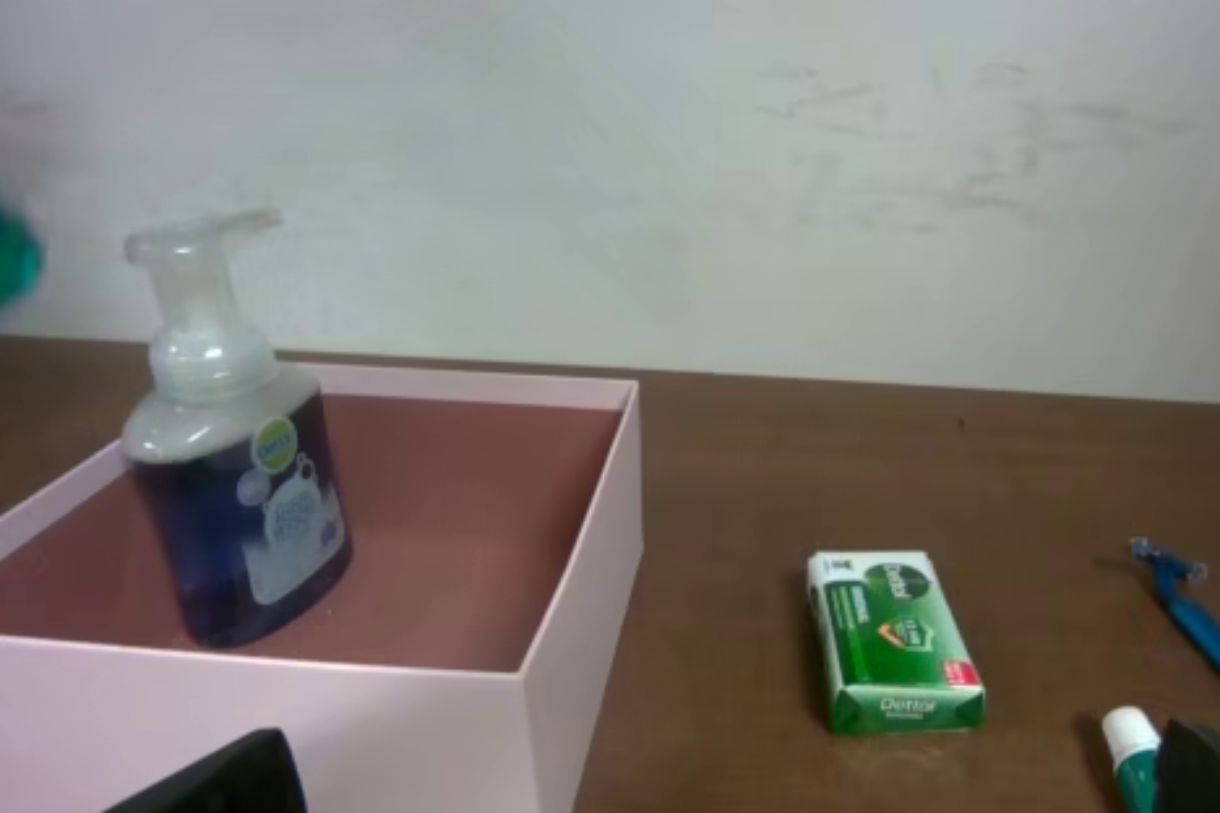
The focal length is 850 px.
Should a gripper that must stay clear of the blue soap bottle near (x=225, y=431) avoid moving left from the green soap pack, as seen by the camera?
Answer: yes
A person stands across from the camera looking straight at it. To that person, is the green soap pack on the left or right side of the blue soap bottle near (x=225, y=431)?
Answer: left
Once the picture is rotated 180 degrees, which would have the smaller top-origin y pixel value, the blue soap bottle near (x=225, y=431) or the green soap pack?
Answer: the green soap pack
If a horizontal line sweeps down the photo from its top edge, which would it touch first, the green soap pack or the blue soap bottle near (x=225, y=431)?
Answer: the blue soap bottle
